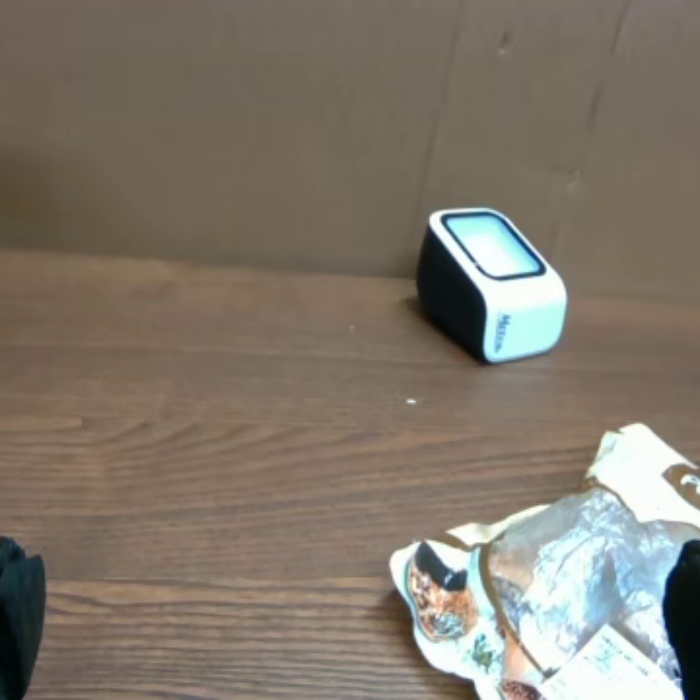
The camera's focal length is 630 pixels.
### gripper to the white barcode scanner: go left or go right?
Right, no doubt.

### what depth is the white barcode scanner at
I'd say 19.4 in.

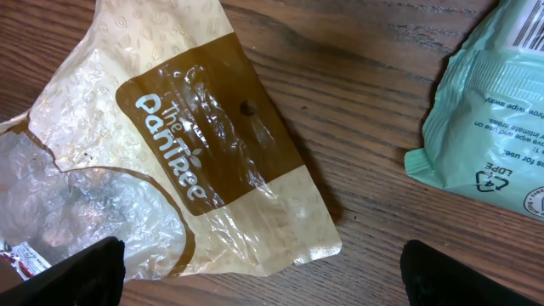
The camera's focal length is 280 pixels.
### gripper to the bag located at (184, 148): go left or go right?
Left, no doubt.

### what depth is the bag located at (184, 148) at
I'd say 5.0 in.

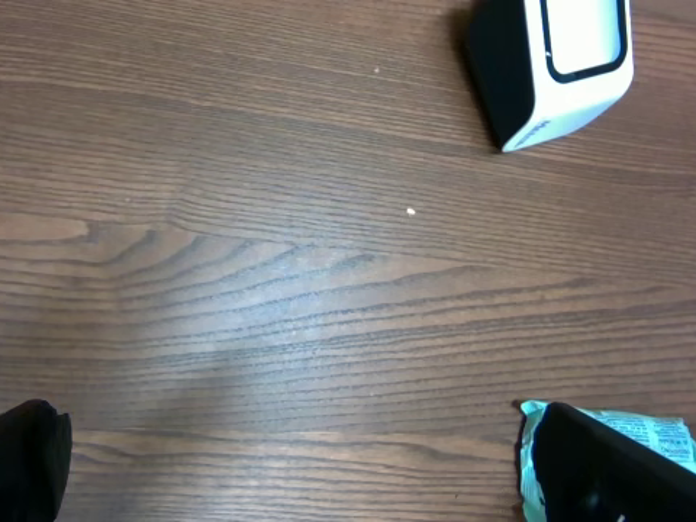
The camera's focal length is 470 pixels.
### gripper to the scanner located at (548, 64): go left or go right?
Right, no doubt.

### what depth is the scanner located at (548, 64) at
I'd say 12.0 in.

